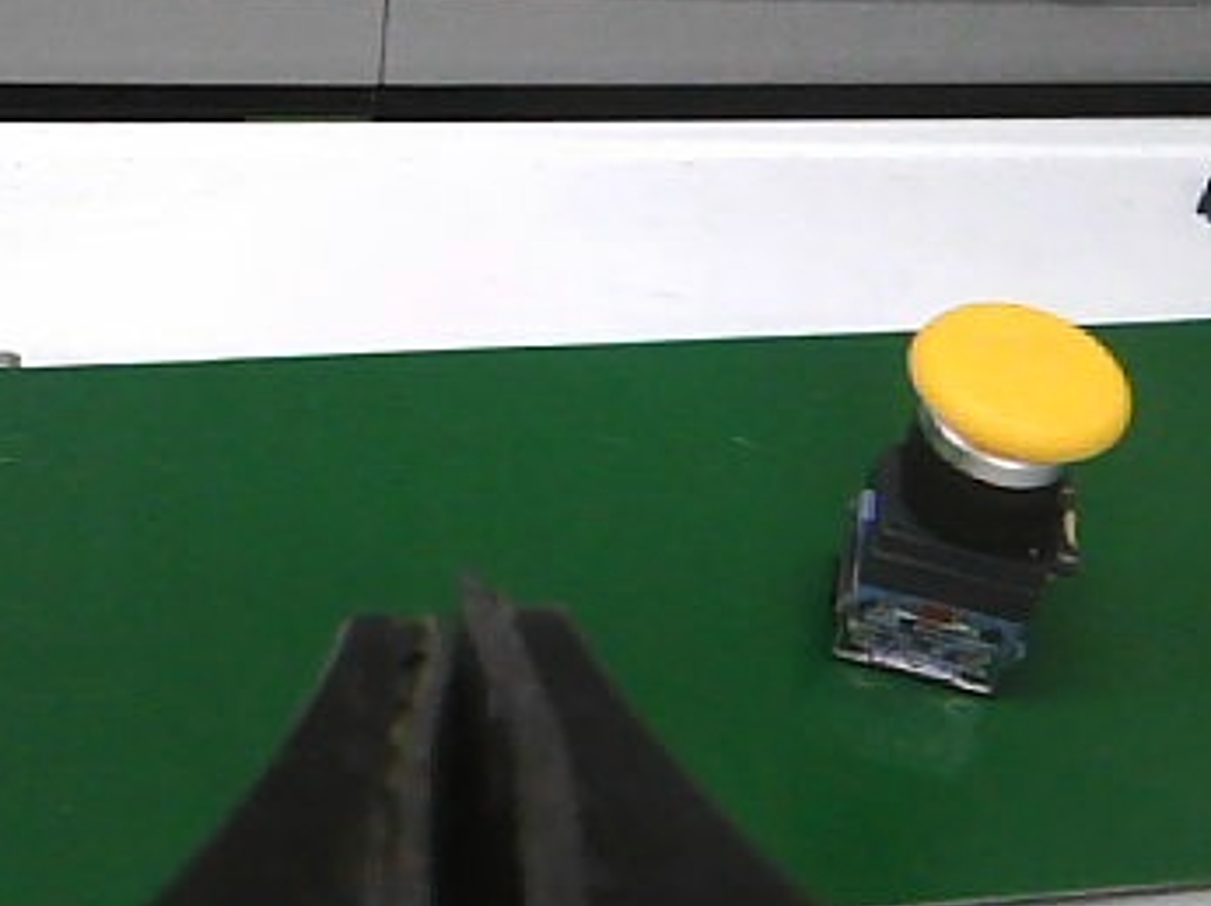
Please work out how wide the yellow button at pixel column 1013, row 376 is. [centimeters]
It measures about 3.7 cm.

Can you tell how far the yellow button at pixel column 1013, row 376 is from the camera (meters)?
Estimated at 0.312 m.

